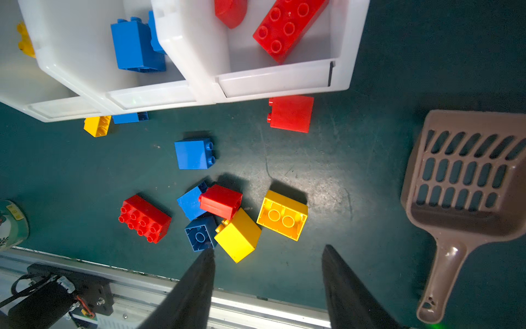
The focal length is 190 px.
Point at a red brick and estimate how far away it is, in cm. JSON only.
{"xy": [290, 114], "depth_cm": 18.0}
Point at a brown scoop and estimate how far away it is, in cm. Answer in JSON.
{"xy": [466, 176], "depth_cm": 17.0}
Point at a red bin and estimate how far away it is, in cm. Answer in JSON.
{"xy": [350, 57], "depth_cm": 12.7}
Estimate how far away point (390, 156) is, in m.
0.182
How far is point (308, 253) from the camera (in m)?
0.226
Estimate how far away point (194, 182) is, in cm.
24.2
